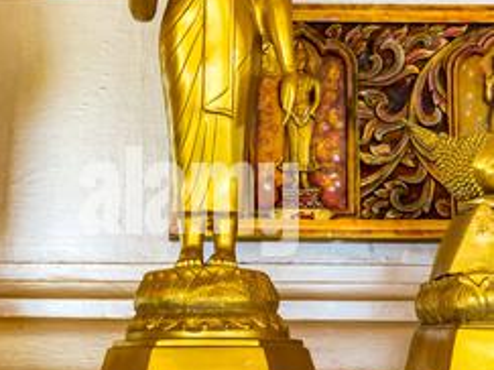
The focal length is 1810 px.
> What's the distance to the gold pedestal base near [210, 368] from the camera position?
Looks like 8.6 ft.
